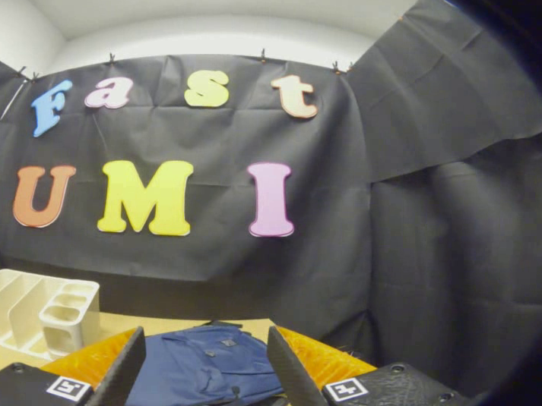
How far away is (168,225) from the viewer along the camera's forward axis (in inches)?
31.84

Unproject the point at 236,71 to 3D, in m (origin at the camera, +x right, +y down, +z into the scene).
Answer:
(-0.115, -0.732, 1.062)

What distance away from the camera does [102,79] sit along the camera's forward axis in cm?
88.7

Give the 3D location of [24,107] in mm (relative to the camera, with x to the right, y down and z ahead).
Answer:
(-1192, -681, 734)

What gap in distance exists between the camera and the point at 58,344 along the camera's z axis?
280mm

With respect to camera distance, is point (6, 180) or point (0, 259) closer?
point (0, 259)

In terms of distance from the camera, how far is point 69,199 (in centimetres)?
72.0

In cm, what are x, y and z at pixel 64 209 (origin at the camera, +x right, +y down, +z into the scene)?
(-75.7, -0.6, 70.5)

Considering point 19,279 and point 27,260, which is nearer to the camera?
point 19,279

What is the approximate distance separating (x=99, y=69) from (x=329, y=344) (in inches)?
71.35

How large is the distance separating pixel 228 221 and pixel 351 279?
0.54 meters

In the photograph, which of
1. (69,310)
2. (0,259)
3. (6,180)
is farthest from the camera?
(6,180)

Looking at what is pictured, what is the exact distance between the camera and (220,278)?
2.670ft

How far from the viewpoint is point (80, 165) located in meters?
0.77

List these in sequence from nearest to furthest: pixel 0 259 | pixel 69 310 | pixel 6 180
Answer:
pixel 69 310
pixel 0 259
pixel 6 180

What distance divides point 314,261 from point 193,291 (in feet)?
1.51

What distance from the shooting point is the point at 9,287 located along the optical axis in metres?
0.35

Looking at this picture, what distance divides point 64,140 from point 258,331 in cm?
118.5

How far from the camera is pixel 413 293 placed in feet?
2.27

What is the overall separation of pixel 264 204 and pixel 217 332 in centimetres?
53.6

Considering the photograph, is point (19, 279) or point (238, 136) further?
point (238, 136)

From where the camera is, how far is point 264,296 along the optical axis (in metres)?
0.87

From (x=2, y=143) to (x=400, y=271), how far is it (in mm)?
1852
